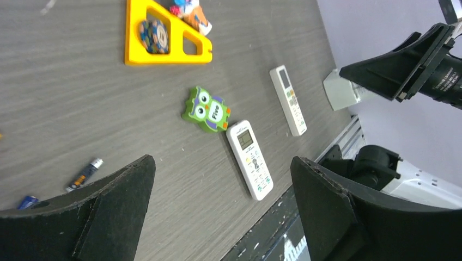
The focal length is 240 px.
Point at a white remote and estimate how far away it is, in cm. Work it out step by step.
Location: (239, 132)
Opposite edges: (236, 123), (265, 195)
Size in the image = √((265 - 236)² + (195 - 123)²) = 78 px
True size ≈ 13.2 cm
Distance from the camera = focal length × true size / size in the image = 240 × 13.2 / 78 = 40.6 cm
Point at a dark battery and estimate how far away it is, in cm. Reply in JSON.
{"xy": [87, 172], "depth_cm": 23.9}
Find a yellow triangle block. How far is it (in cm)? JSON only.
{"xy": [138, 57], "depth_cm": 28.3}
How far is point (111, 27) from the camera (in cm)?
28.1
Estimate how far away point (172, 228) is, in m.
0.301
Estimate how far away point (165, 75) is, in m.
0.322
